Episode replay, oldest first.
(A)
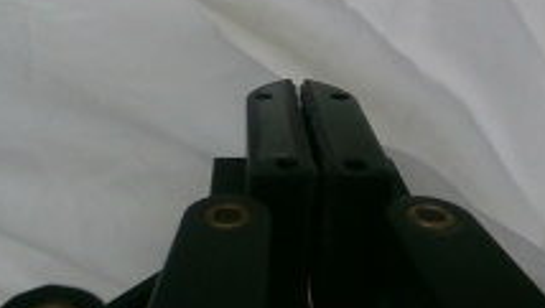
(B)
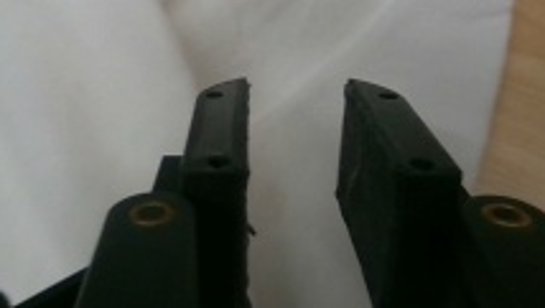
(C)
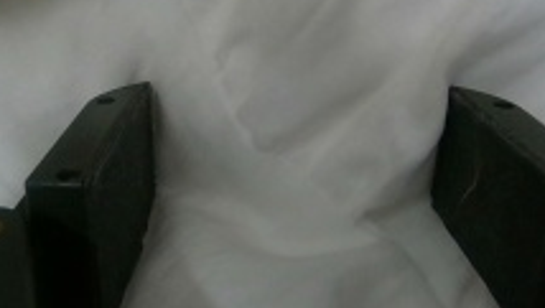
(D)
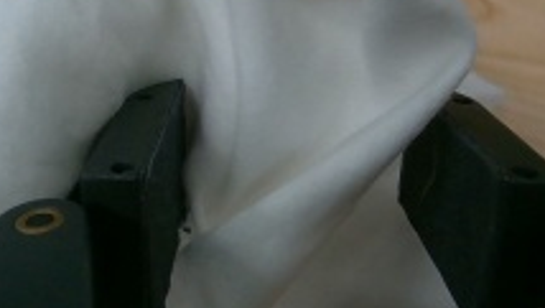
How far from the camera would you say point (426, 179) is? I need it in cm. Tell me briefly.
Around 9.6 cm.
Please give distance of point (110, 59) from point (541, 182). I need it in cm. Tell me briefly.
I'd say 7.1 cm.
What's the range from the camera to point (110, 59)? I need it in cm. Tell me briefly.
It's 9.7 cm away.
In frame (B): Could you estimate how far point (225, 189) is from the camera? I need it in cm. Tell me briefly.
Roughly 7.7 cm from the viewpoint.
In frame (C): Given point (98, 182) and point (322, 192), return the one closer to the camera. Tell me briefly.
It's point (98, 182).
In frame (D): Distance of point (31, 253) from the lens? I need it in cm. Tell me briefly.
6.3 cm.
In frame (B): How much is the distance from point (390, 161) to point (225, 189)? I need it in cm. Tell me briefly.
Roughly 2.3 cm in a straight line.
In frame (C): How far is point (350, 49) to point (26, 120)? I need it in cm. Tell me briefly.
About 7.2 cm.
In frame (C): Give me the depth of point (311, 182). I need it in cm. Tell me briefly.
I'd say 11.3 cm.
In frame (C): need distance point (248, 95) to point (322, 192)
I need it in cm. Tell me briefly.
About 2.4 cm.
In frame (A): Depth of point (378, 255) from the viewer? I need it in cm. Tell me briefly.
Looks like 8.0 cm.
